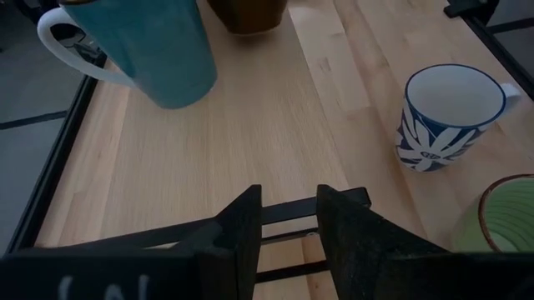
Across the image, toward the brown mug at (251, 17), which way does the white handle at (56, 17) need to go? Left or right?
right
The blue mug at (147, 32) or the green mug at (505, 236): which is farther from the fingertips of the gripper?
the green mug
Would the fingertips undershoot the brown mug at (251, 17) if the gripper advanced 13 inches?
no
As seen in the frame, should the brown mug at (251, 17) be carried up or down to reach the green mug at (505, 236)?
down
